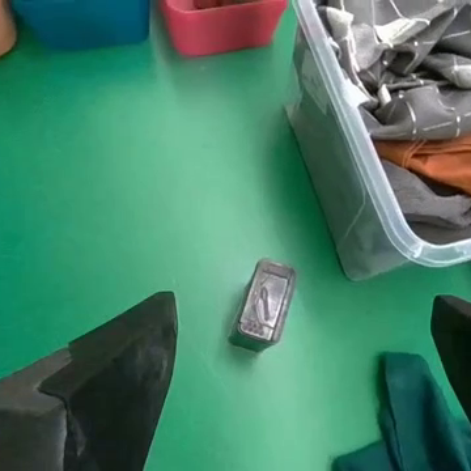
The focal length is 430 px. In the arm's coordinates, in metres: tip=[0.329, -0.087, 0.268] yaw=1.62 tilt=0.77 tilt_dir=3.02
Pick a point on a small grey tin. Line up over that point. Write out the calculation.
Small grey tin: pixel (263, 305)
Where the gripper would land: (228, 385)
Gap right in the picture ≈ 0.016 m
Gap up in the picture ≈ 0.047 m
Picture right, in the arm's axes = (cos(yaw), sin(yaw)) = (cos(1.62), sin(1.62)) = (-0.049, 0.999)
Picture up, in the arm's axes = (-sin(yaw), cos(yaw)) = (-0.999, -0.049)
Move = gap right · picture right + gap up · picture up = 0.016 · (-0.049, 0.999) + 0.047 · (-0.999, -0.049) = (-0.048, 0.014) m
Target = tip + move = (0.329, -0.087) + (-0.048, 0.014) = (0.281, -0.073) m
Length of the move = √((-0.048)² + 0.014²) = 0.050 m
Lined up before the move (within 0.02 m)? 0.050 ≥ 0.02, so no
